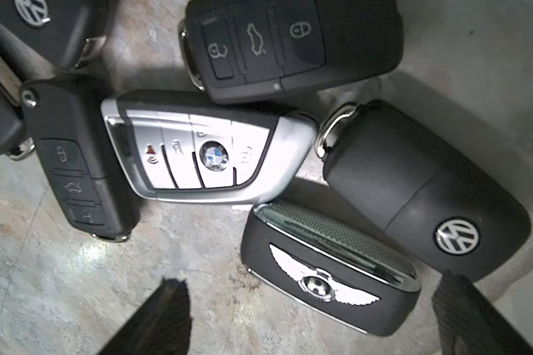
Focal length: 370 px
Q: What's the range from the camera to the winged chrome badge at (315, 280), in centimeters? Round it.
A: Its depth is about 13 centimeters.
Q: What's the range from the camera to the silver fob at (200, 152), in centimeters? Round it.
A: Its depth is about 12 centimeters.
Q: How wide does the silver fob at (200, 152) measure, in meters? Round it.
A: It's about 0.03 meters across.
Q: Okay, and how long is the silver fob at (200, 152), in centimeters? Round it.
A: Somewhere around 7 centimeters.
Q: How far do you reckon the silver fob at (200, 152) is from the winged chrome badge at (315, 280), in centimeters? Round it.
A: I'd say 6 centimeters.
